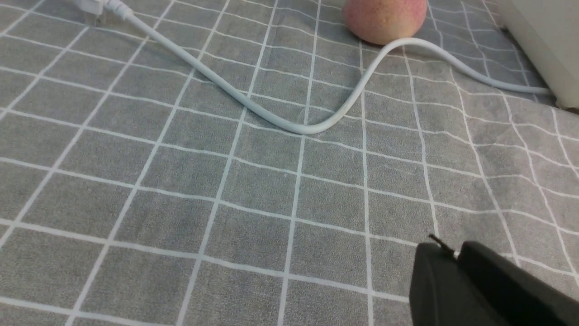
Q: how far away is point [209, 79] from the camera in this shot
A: 30.8 centimeters
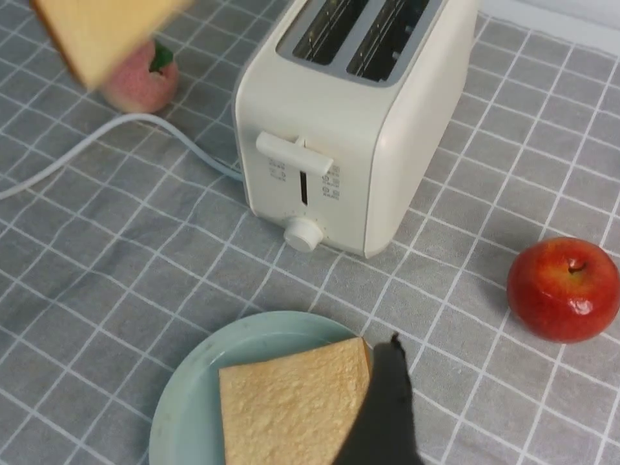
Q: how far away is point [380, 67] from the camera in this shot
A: 42.1 centimeters
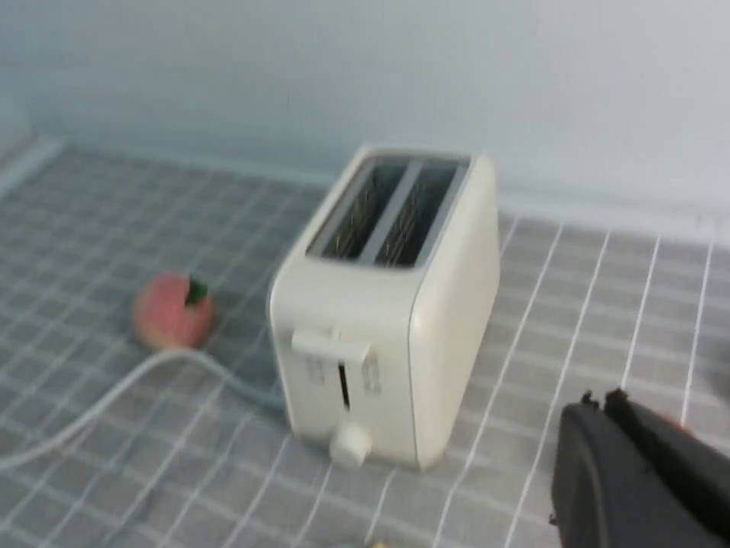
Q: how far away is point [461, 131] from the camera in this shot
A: 78.9 centimeters
